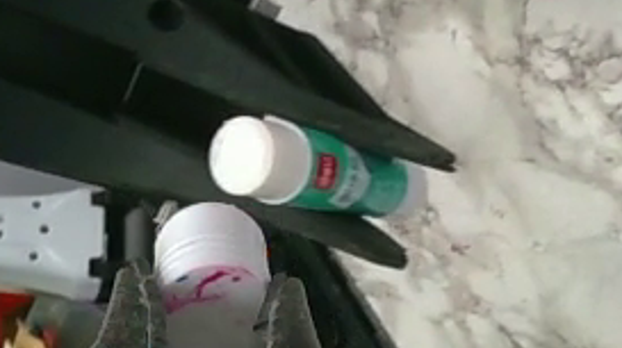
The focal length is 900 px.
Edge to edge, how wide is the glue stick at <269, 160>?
0.7 inches
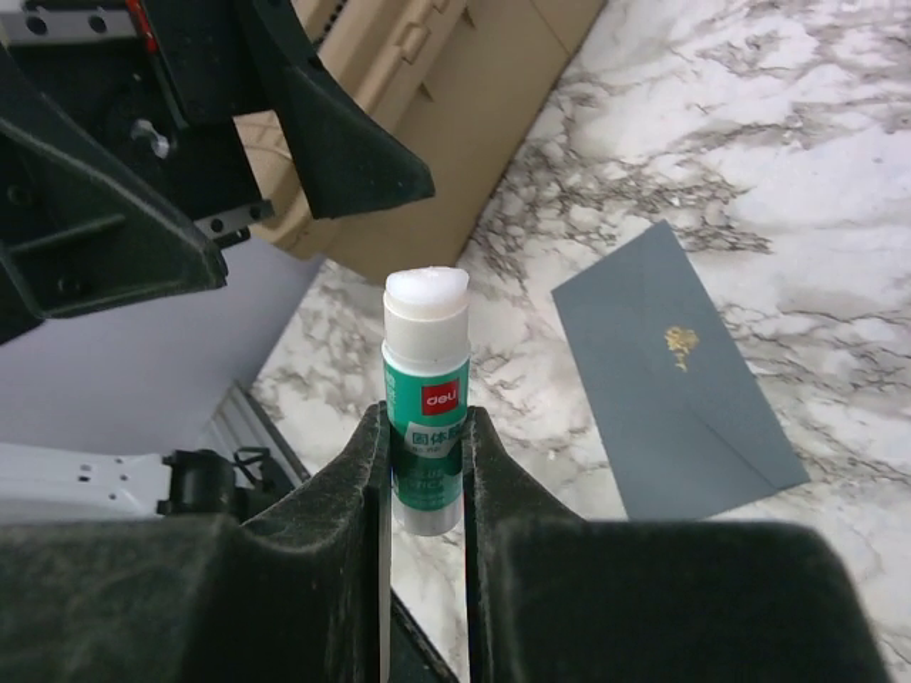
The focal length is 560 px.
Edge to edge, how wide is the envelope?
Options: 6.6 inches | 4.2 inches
4.2 inches
